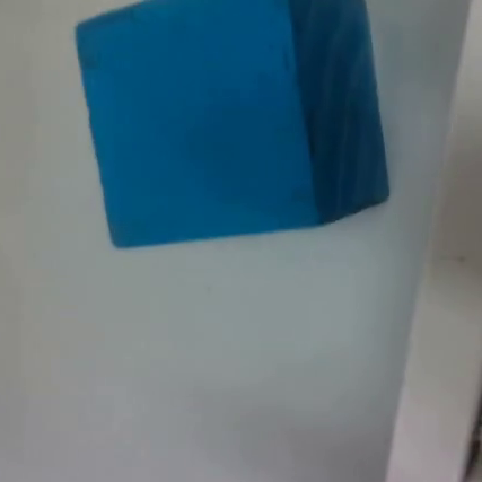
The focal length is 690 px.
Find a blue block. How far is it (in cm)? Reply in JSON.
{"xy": [231, 102], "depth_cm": 13.9}
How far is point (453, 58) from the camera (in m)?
0.162
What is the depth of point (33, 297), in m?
0.258
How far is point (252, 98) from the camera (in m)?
0.137
